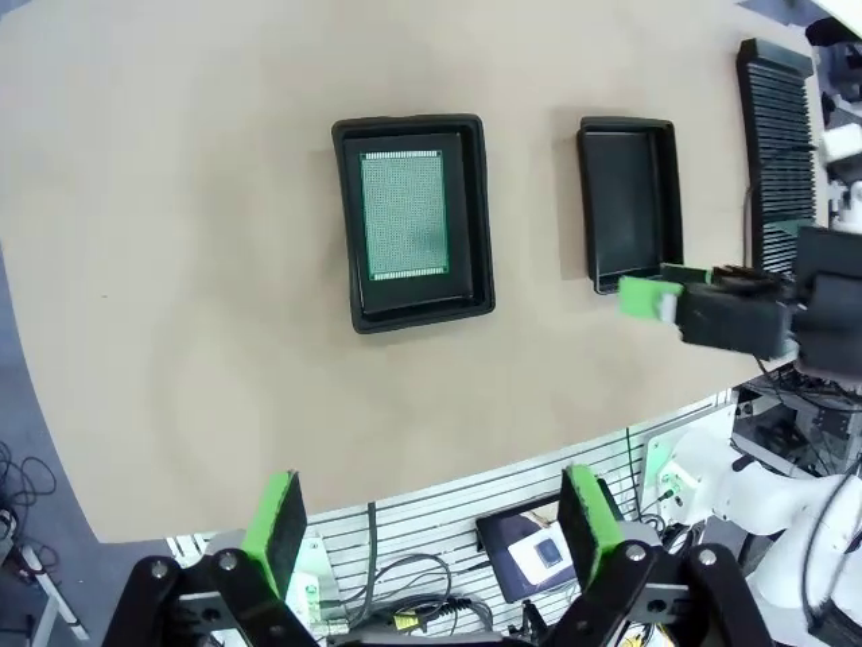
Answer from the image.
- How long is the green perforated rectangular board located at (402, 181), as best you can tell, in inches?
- approx. 4.7 in
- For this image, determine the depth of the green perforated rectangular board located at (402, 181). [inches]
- approx. 17.4 in
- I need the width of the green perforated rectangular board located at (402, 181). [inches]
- approx. 3.1 in
